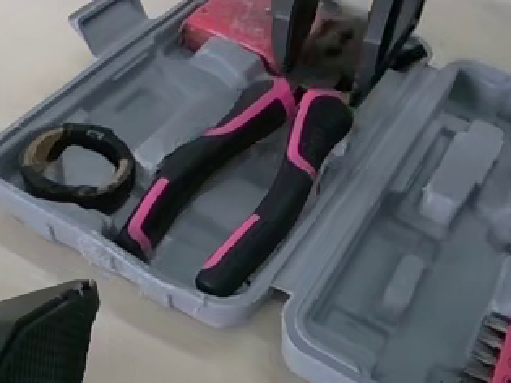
The span of the tape roll at pixel (x=39, y=167) from edge to edge is four centimetres.
